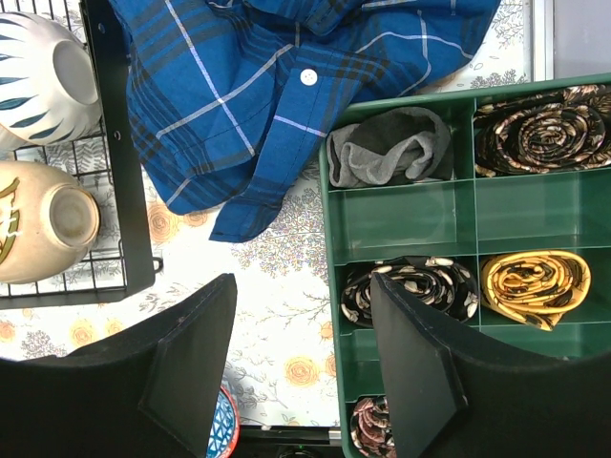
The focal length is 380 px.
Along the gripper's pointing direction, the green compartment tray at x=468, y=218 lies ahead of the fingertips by one hundred thirty-one millimetres.
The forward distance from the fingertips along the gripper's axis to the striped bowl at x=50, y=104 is one hundred ninety-seven millimetres.
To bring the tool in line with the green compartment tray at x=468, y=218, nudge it right.
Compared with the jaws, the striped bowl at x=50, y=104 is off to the left.
